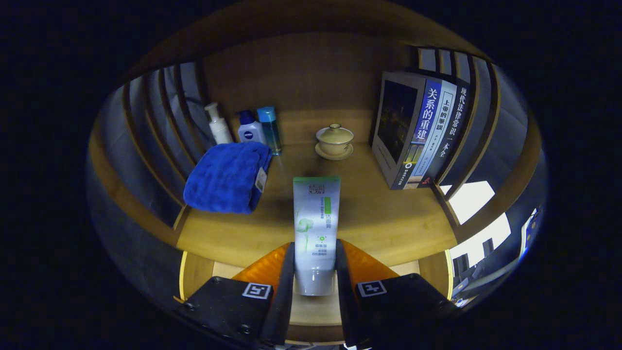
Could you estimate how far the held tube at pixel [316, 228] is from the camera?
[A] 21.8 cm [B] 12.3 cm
[B] 12.3 cm
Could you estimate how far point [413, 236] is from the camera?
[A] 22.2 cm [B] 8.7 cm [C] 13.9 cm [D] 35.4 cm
[A] 22.2 cm
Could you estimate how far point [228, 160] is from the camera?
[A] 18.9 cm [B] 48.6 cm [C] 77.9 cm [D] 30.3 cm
[D] 30.3 cm
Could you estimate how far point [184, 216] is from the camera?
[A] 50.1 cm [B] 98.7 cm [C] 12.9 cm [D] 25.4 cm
[D] 25.4 cm
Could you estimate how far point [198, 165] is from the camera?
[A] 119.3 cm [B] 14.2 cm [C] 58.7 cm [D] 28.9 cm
[D] 28.9 cm
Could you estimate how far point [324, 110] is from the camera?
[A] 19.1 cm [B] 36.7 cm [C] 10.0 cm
[B] 36.7 cm
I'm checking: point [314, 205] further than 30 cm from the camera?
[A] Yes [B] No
[B] No
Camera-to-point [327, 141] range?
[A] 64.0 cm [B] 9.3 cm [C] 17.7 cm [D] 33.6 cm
[D] 33.6 cm
